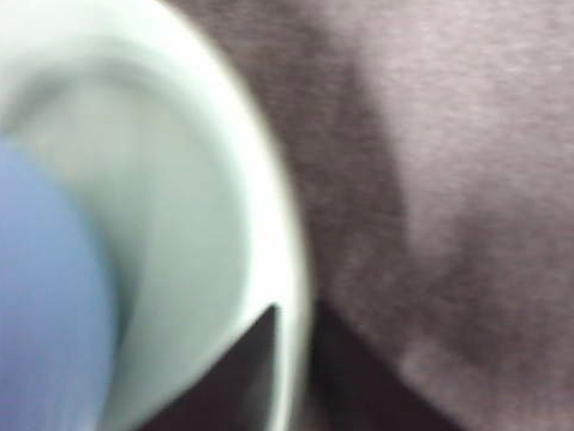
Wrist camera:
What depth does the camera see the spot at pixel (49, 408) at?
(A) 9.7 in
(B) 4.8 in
B
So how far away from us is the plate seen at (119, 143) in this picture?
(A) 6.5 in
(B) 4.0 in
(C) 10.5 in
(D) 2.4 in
A
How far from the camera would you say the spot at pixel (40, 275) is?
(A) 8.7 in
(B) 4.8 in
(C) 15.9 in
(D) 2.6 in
B
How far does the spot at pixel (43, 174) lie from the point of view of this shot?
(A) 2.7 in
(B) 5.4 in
B
